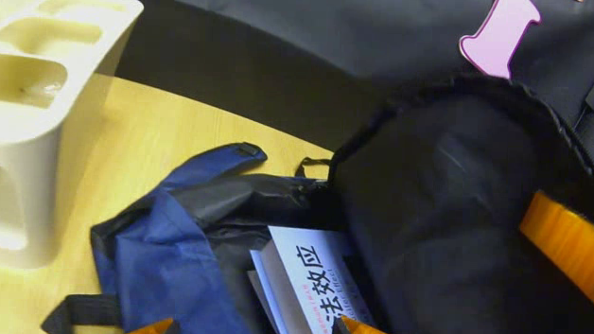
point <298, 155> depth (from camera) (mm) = 552
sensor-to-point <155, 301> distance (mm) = 173
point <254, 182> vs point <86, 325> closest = point <86, 325>
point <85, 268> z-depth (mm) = 178
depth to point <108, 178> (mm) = 268
